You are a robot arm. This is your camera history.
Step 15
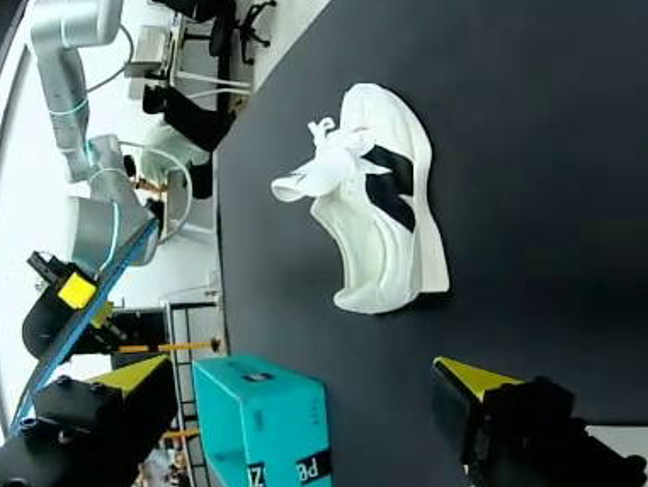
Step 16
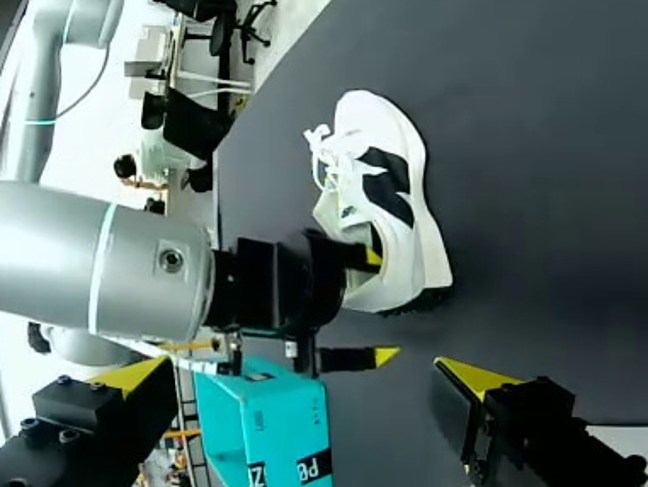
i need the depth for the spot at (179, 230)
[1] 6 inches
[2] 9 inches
[2]
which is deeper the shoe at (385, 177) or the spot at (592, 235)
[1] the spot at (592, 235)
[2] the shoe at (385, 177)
[2]
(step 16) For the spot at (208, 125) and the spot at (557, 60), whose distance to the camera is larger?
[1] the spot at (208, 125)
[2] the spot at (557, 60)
[1]
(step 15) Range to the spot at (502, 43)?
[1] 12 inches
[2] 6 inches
[1]
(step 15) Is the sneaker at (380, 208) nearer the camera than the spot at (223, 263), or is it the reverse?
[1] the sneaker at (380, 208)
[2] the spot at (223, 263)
[1]
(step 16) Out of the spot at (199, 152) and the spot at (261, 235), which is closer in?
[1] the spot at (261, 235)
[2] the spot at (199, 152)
[1]
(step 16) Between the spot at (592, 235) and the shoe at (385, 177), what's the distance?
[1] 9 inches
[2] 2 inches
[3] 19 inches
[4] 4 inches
[1]
